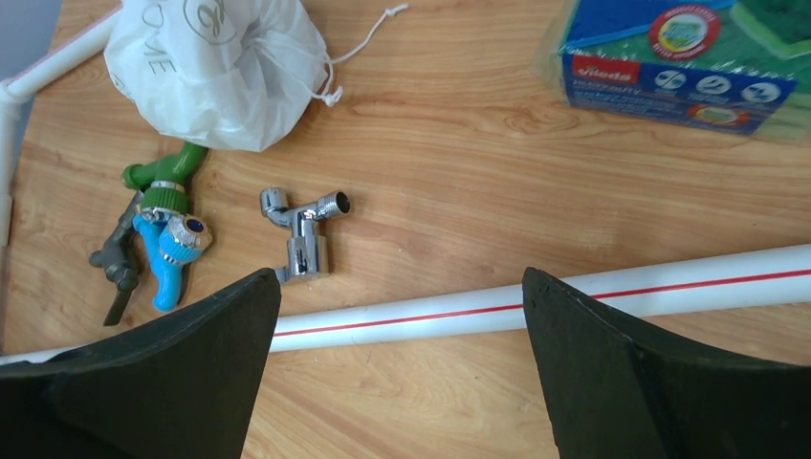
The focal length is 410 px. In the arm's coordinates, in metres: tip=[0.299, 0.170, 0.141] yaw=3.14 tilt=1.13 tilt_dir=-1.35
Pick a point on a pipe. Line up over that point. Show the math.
Pipe: pixel (761, 277)
Going straight down, the gripper lands at: (471, 289)
Offset right in the image ≈ 0.137 m
Offset up in the image ≈ 0.000 m
Image right, in the arm's axes = (cos(yaw), sin(yaw)) = (cos(3.14), sin(3.14)) = (-1.000, 0.002)
Image up, in the arm's axes = (-sin(yaw), cos(yaw)) = (-0.002, -1.000)
Move = offset right × image right + offset up × image up = 0.137 × (-1.000, 0.002) + 0.000 × (-0.002, -1.000) = (-0.137, 0.000) m
New position = tip + move = (0.299, 0.170) + (-0.137, 0.000) = (0.162, 0.170) m
Length of the move = √((-0.137)² + 0.000²) = 0.137 m
Lined up before moving (within 0.02 m)? 0.137 ≥ 0.02, so no
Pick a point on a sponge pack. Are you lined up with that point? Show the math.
Sponge pack: pixel (693, 62)
Going straight down, the gripper lands at: (471, 289)
Offset right in the image ≈ 0.115 m
Offset up in the image ≈ 0.089 m
Image right, in the arm's axes = (cos(yaw), sin(yaw)) = (cos(3.14), sin(3.14)) = (-1.000, 0.002)
Image up, in the arm's axes = (-sin(yaw), cos(yaw)) = (-0.002, -1.000)
Move = offset right × image right + offset up × image up = 0.115 × (-1.000, 0.002) + 0.089 × (-0.002, -1.000) = (-0.115, -0.089) m
New position = tip + move = (0.299, 0.170) + (-0.115, -0.089) = (0.184, 0.081) m
Length of the move = √((-0.115)² + (-0.089)²) = 0.145 m
Lined up (within 0.02 m)? 0.145 ≥ 0.02, so no
